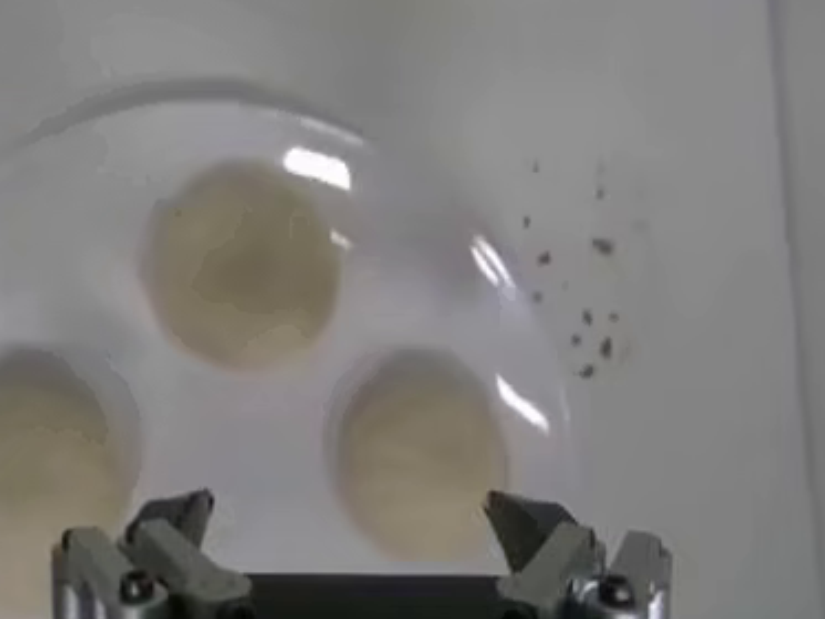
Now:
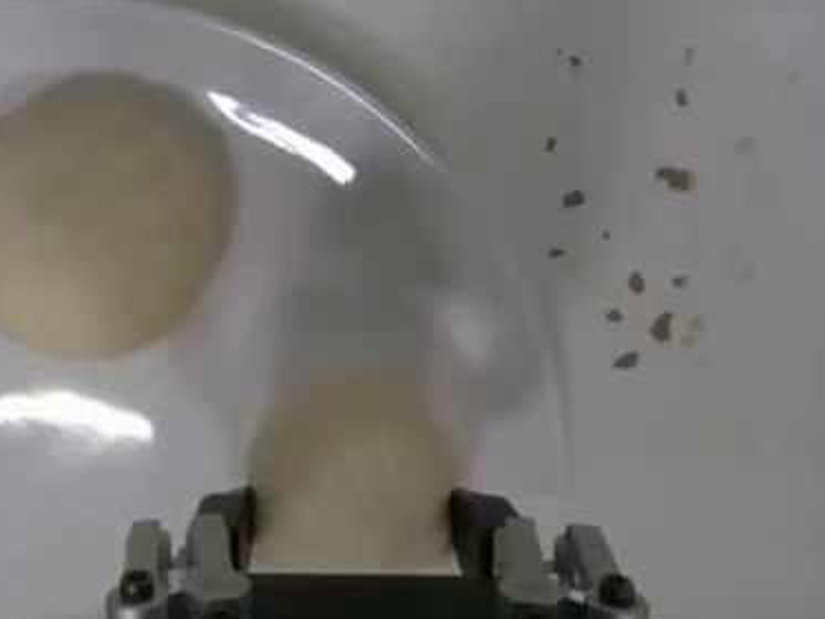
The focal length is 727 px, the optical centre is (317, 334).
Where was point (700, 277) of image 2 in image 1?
[627, 314]
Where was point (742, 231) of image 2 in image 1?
[650, 281]
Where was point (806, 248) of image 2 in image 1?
[690, 294]
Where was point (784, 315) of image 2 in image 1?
[682, 340]
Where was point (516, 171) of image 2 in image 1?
[504, 237]
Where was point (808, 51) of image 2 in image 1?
[676, 162]
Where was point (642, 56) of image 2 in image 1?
[577, 161]
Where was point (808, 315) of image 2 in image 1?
[696, 340]
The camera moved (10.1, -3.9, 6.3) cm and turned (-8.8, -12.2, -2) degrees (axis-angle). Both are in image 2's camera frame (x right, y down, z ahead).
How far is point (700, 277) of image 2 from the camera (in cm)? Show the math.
Same point in image 1: (627, 314)
Lens distortion: small
With the camera's turn undone = (627, 314) rotated by (8.8, 12.2, 2) degrees = (842, 206)
Parallax in x = 842 - 700 = 142 px
Pixels from centre = 842 - 317 = 525 px
Depth = (focal length · move right - pixels from centre · move ahead) / parallax = (727 · 10.1 - 525 · 6.3) / 142 = (7342.7 - 3307.5) / 142 = 4035.2 / 142 = 28.4 cm
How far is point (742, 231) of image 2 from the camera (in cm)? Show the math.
Same point in image 1: (650, 281)
Lens distortion: small
With the camera's turn undone = (650, 281) rotated by (8.8, 12.2, 2) degrees = (877, 167)
Parallax in x = 877 - 742 = 135 px
Pixels from centre = 877 - 317 = 560 px
Depth = (focal length · move right - pixels from centre · move ahead) / parallax = (727 · 10.1 - 560 · 6.3) / 135 = (7342.7 - 3528) / 135 = 3814.7 / 135 = 28.3 cm
